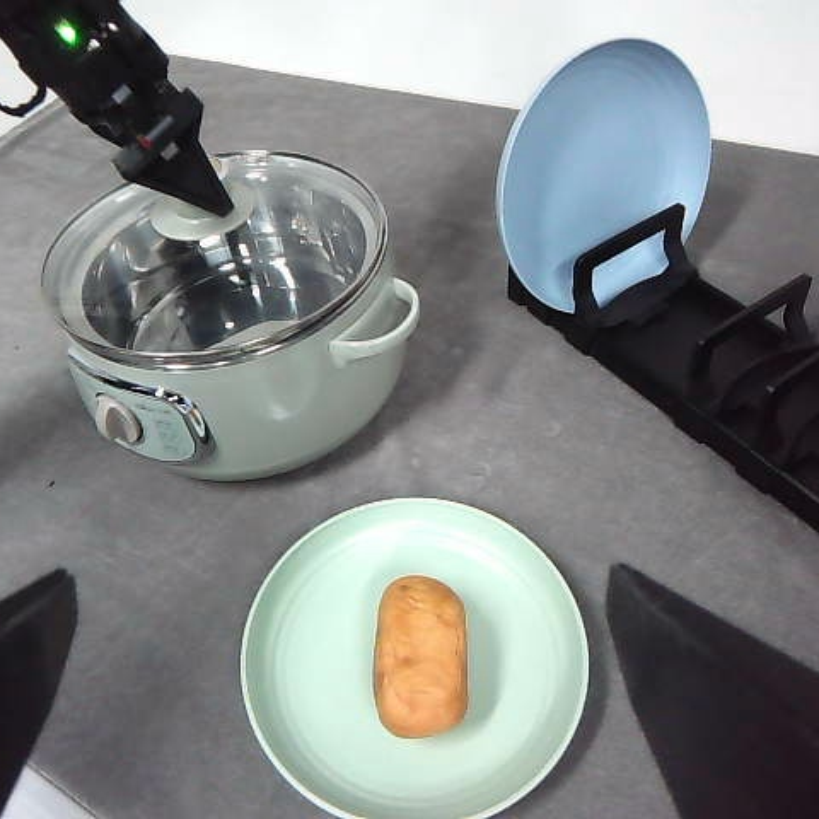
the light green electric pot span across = 9.0 inches
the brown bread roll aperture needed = 1.9 inches
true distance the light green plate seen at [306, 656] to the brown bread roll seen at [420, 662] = 3.5 inches
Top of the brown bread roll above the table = 2.2 inches
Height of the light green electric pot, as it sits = 6.7 inches
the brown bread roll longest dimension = 3.4 inches
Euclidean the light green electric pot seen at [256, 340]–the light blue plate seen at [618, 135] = 13.3 inches
